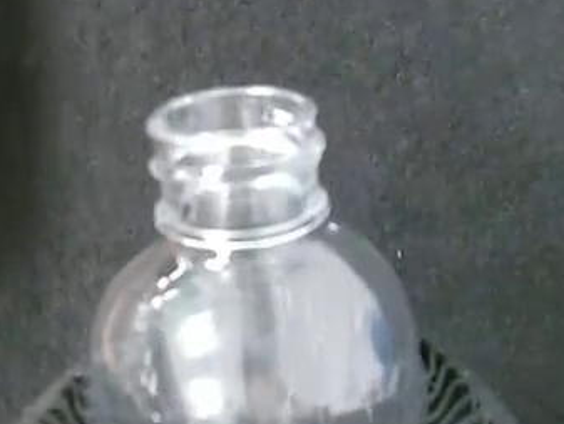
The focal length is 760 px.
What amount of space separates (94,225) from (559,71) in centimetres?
11.8

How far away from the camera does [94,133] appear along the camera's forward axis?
0.608 ft

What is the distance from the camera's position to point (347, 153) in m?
0.18

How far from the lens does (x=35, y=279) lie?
177 mm

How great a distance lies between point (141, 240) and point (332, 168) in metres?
0.05

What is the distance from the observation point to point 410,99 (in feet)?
0.61

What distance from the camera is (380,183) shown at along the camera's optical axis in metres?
0.18

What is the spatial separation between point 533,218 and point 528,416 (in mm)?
46

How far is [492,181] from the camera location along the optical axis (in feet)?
0.59

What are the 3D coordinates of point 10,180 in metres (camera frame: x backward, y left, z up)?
(-0.183, 0.064, 0.007)

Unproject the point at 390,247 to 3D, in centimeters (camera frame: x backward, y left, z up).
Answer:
(-17.7, -2.6, -0.8)

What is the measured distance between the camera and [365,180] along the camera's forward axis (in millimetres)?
181

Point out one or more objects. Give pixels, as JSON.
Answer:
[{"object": "uncapped clear bottle", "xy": [245, 413]}]

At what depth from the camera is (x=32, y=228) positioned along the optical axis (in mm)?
180

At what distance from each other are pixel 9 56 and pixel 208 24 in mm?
49
